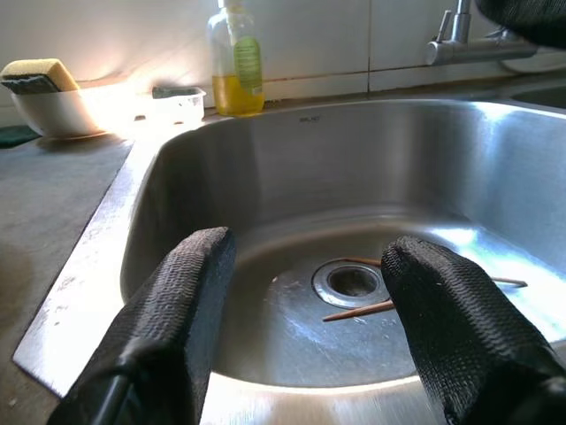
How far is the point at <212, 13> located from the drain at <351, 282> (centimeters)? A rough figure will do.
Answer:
~42 cm.
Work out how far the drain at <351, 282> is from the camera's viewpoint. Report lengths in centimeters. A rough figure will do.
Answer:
~49 cm.
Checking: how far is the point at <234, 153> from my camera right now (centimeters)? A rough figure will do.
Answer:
~50 cm.
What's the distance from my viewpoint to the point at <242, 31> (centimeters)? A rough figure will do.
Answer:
~47 cm.
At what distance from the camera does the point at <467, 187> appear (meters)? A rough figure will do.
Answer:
~0.51 m.
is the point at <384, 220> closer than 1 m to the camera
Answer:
Yes.
